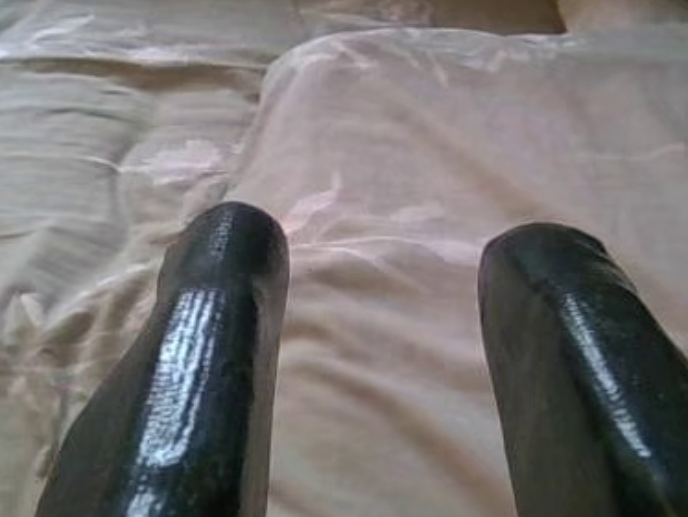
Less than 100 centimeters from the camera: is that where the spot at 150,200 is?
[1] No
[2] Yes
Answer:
[2]
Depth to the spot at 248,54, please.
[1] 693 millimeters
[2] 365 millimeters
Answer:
[1]
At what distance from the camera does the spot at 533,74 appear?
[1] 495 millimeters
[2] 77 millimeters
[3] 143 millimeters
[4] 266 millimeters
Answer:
[1]
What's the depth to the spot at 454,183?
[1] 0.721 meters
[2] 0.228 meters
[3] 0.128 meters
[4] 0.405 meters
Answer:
[4]
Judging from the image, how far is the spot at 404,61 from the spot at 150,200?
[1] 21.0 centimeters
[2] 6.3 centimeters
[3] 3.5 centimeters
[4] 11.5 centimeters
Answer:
[1]
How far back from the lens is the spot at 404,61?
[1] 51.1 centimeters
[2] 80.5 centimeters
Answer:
[1]
